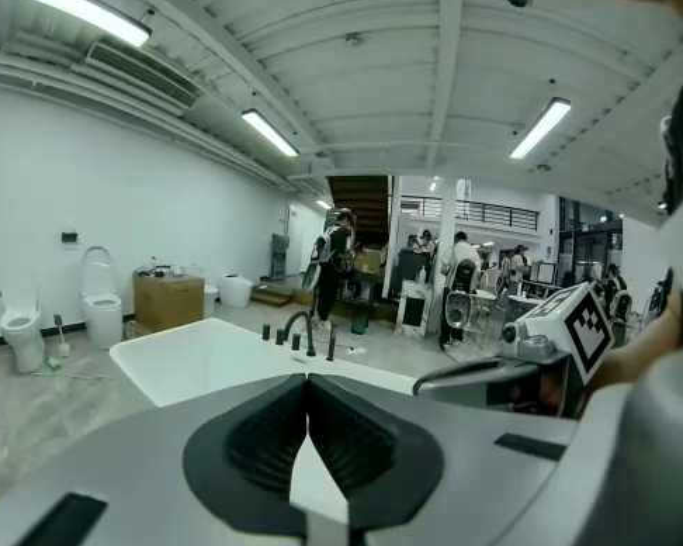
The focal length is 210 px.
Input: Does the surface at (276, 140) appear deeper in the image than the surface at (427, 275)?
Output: No.
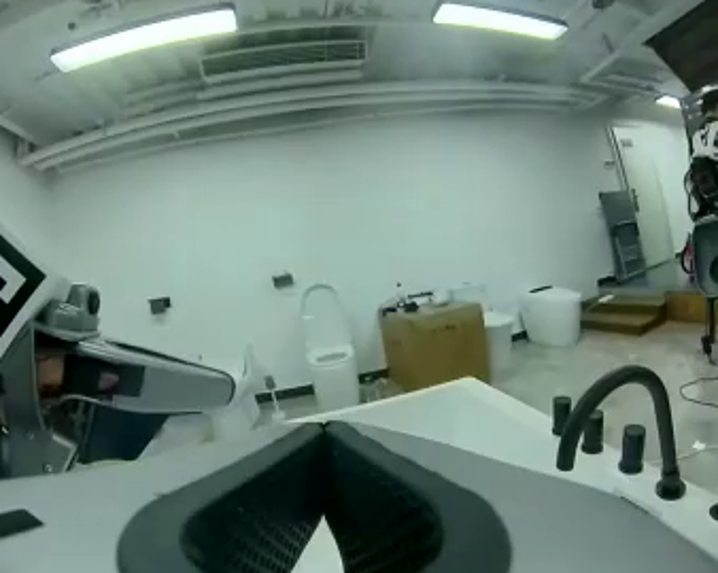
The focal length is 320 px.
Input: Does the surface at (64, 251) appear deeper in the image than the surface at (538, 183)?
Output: No.
